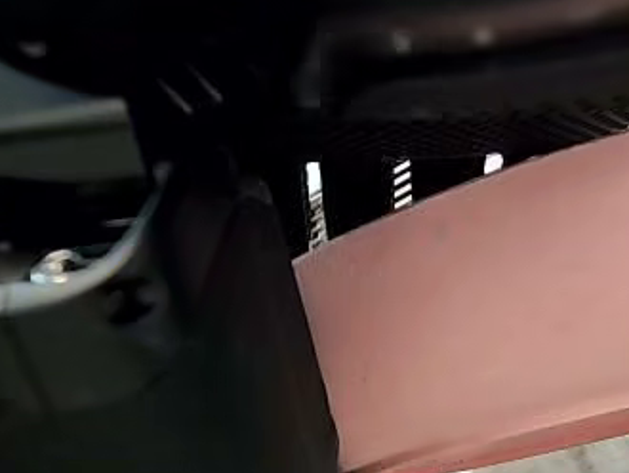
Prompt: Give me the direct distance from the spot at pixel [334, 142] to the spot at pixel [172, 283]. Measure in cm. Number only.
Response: 2.7

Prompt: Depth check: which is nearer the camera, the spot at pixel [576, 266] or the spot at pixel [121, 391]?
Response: spot at pixel [121, 391]

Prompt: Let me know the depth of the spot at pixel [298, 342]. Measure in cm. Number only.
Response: 6.5

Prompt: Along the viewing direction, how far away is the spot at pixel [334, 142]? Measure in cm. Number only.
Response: 6.8

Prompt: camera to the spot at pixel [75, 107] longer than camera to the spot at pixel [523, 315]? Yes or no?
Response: No

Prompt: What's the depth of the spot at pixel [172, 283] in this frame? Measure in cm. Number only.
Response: 4.9

